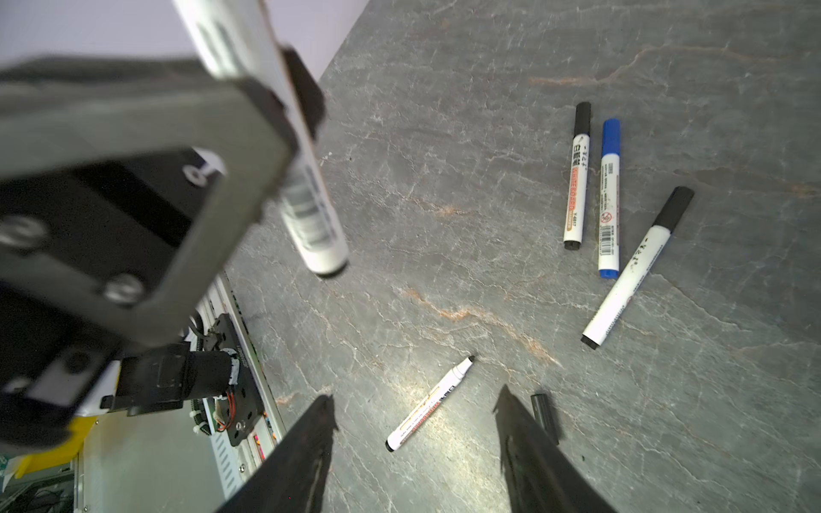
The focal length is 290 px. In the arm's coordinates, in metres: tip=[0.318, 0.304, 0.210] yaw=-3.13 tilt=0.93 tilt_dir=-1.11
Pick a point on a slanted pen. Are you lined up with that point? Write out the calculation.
Slanted pen: at (639, 266)
Spot straight below the gripper: (522, 374)
Gap right in the image ≈ 0.099 m
Gap up in the image ≈ 0.077 m
Image right, in the arm's axes = (cos(yaw), sin(yaw)) = (cos(-3.13), sin(-3.13)) = (-1.000, -0.012)
Image up, in the arm's axes = (-sin(yaw), cos(yaw)) = (0.012, -1.000)
Move = gap right · image right + gap up · image up = 0.099 · (-1.000, -0.012) + 0.077 · (0.012, -1.000) = (-0.098, -0.078) m
Target = tip + move = (0.318, 0.304) + (-0.098, -0.078) = (0.220, 0.226) m
Distance to move = √((-0.098)² + (-0.078)²) = 0.125 m
Lined up (within 0.02 m)? 0.125 ≥ 0.02, so no
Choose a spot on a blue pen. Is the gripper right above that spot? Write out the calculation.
Blue pen: at (609, 196)
Spot straight below the gripper: (522, 374)
Gap right in the image ≈ 0.091 m
Gap up in the image ≈ 0.136 m
Image right, in the arm's axes = (cos(yaw), sin(yaw)) = (cos(-3.13), sin(-3.13)) = (-1.000, -0.012)
Image up, in the arm's axes = (-sin(yaw), cos(yaw)) = (0.012, -1.000)
Move = gap right · image right + gap up · image up = 0.091 · (-1.000, -0.012) + 0.136 · (0.012, -1.000) = (-0.089, -0.137) m
Target = tip + move = (0.318, 0.304) + (-0.089, -0.137) = (0.229, 0.167) m
Distance to move = √((-0.089)² + (-0.137)²) = 0.163 m
Lined up (within 0.02 m)? 0.163 ≥ 0.02, so no
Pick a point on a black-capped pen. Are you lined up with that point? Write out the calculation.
Black-capped pen: at (577, 178)
Spot straight below the gripper: (522, 374)
Gap right in the image ≈ 0.071 m
Gap up in the image ≈ 0.158 m
Image right, in the arm's axes = (cos(yaw), sin(yaw)) = (cos(-3.13), sin(-3.13)) = (-1.000, -0.012)
Image up, in the arm's axes = (-sin(yaw), cos(yaw)) = (0.012, -1.000)
Move = gap right · image right + gap up · image up = 0.071 · (-1.000, -0.012) + 0.158 · (0.012, -1.000) = (-0.069, -0.159) m
Target = tip + move = (0.318, 0.304) + (-0.069, -0.159) = (0.249, 0.145) m
Distance to move = √((-0.069)² + (-0.159)²) = 0.173 m
Lined up (within 0.02 m)? 0.173 ≥ 0.02, so no
